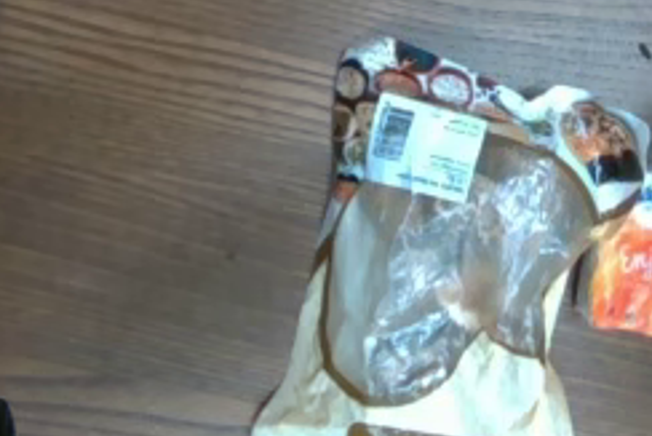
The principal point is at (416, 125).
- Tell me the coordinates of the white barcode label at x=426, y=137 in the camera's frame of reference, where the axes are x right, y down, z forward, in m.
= (0.004, 0.005, 0.380)
